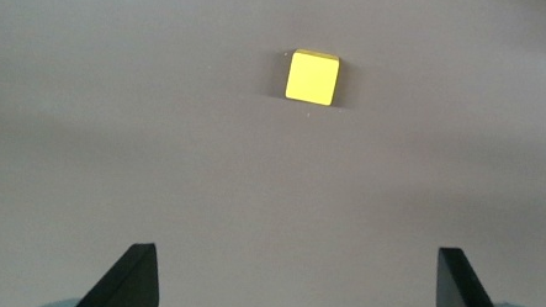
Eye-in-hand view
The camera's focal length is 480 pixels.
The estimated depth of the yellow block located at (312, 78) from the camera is 50.8 cm.
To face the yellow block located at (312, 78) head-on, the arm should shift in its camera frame up.
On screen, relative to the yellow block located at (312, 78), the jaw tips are lower.
